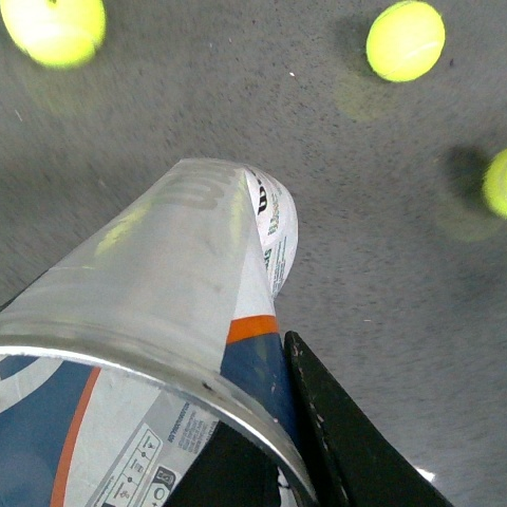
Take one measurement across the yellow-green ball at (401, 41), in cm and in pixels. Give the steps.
Physical size: about 6.6 cm
Edge pixels: (367, 41), (444, 41)
Apparent size = 444 - 367 = 77 px
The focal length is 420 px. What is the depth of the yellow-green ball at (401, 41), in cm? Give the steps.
Distance from the camera = focal length * physical size / apparent size = 420 * 6.6 / 77 = 36.0 cm
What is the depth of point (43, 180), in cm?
30.8
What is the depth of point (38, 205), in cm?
30.2
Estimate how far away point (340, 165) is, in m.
0.373
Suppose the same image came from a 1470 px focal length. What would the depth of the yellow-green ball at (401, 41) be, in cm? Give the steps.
Distance from the camera = focal length * physical size / apparent size = 1470 * 6.6 / 77 = 126.0 cm
